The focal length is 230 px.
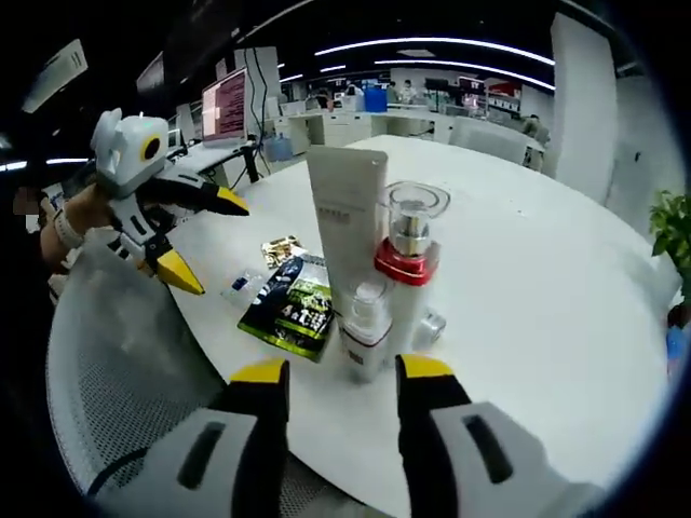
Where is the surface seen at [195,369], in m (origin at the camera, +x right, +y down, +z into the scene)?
(-0.183, 0.138, 0.213)

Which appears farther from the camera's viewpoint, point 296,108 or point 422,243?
point 296,108

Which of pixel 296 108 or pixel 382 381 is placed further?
pixel 296 108

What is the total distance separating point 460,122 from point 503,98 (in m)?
3.547

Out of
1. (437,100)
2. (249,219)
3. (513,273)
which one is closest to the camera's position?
(513,273)

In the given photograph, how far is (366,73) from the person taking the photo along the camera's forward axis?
4340mm

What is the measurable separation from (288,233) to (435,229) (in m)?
0.263

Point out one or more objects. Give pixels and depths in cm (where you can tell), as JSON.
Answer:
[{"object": "small clear-capped bottle", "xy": [366, 328]}, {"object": "tall white tube", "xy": [348, 220], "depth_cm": 14.7}, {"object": "red collar", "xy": [402, 262], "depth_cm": 13.0}]

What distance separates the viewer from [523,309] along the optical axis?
22.8 centimetres

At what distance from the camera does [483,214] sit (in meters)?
0.408

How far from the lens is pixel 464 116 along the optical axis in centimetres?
246.5

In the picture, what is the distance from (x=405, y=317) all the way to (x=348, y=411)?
106 millimetres

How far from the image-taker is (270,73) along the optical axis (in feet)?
10.626

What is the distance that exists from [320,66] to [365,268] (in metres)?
6.509

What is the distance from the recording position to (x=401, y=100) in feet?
14.604

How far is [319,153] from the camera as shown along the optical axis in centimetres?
13.5

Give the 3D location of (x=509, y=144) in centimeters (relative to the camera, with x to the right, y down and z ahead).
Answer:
(79.6, -55.2, 77.3)

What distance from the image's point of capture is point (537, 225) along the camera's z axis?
372mm
